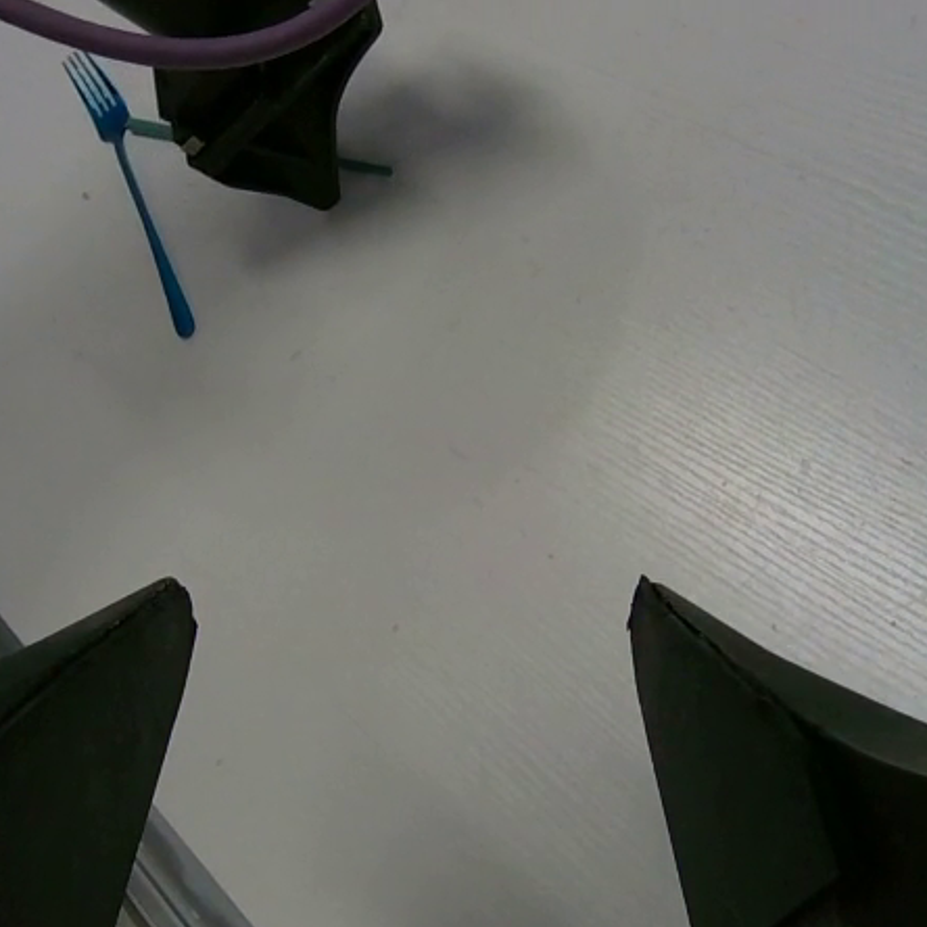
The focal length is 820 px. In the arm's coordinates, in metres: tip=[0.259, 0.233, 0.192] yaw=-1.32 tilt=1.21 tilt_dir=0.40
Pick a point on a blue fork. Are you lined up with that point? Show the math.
Blue fork: pixel (136, 193)
Going straight down, the gripper lands at: (603, 681)
Offset right in the picture ≈ -0.252 m
Offset up in the picture ≈ 0.278 m
Picture right, in the arm's axes = (cos(yaw), sin(yaw)) = (cos(-1.32), sin(-1.32)) = (0.248, -0.969)
Picture up, in the arm's axes = (-sin(yaw), cos(yaw)) = (0.969, 0.248)
Move = offset right × picture right + offset up × picture up = -0.252 × (0.248, -0.969) + 0.278 × (0.969, 0.248) = (0.207, 0.313) m
New position = tip + move = (0.259, 0.233) + (0.207, 0.313) = (0.466, 0.546) m
Length of the move = √(0.207² + 0.313²) = 0.375 m
Lined up (within 0.02 m)? 0.375 ≥ 0.02, so no
